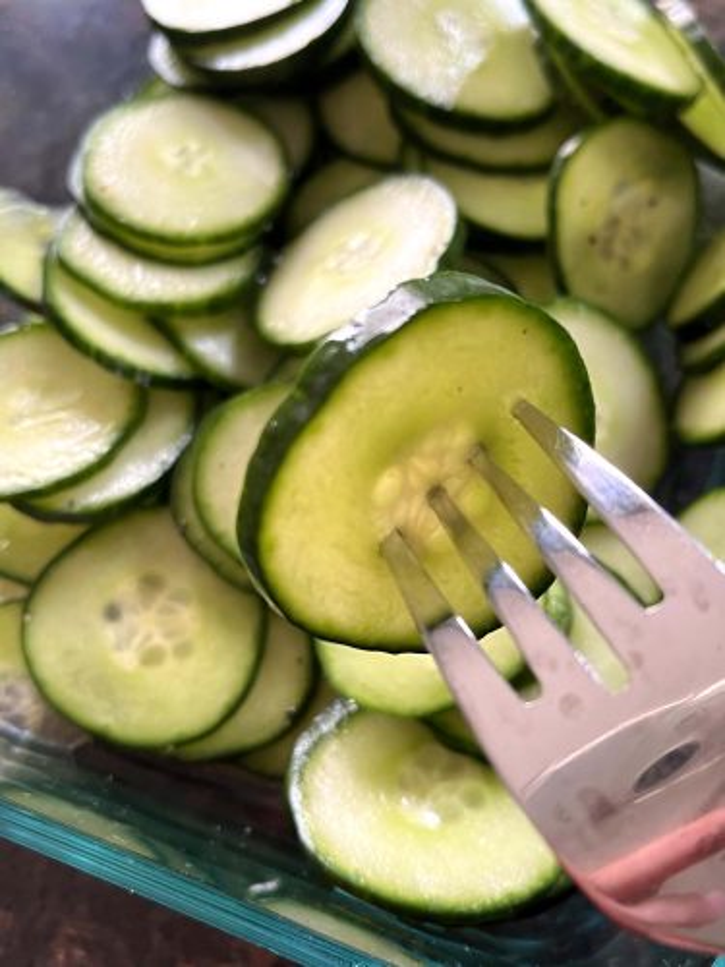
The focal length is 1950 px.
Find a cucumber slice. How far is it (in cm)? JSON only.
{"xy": [406, 455], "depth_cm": 22.3}
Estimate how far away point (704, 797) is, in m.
0.21
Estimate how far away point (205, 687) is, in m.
0.29
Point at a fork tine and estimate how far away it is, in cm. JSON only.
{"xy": [571, 561], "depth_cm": 21.7}
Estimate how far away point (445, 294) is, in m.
0.22
